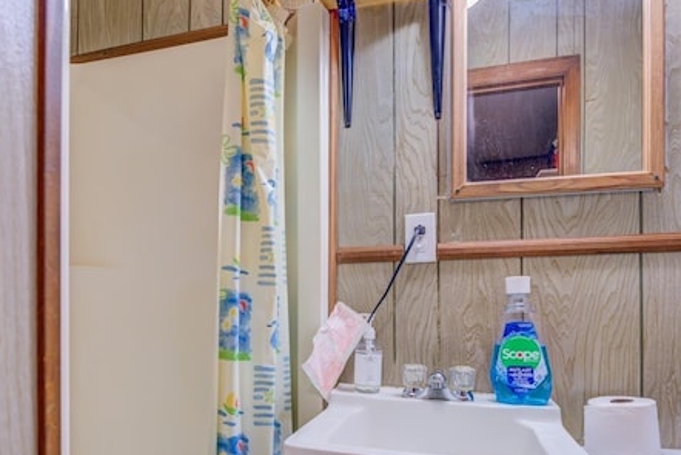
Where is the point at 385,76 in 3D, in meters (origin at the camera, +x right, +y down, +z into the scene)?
(0.11, -0.37, 1.20)

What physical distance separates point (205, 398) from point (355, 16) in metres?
1.06

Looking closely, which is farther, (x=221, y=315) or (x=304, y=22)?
(x=304, y=22)

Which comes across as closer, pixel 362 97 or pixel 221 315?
pixel 221 315

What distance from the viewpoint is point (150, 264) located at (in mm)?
1262

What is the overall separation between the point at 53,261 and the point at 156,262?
97 cm

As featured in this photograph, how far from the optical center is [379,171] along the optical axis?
118 centimetres

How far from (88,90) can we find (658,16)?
1.45m

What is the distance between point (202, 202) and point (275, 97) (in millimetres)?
348

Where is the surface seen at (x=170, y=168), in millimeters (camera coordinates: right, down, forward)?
(-477, -161, 1279)

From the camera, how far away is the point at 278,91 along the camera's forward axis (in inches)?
45.0

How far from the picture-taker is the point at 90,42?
1.42m

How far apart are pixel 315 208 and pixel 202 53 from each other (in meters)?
0.56

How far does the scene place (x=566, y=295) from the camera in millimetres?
1036

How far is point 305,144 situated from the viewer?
117cm

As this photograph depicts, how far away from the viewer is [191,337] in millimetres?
1208

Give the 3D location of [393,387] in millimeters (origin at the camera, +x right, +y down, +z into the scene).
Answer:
(122, 378, 1086)

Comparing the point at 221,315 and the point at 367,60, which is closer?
the point at 221,315

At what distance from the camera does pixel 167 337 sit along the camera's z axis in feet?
4.03

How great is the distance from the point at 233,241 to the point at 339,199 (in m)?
0.32

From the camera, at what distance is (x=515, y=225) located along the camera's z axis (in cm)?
108
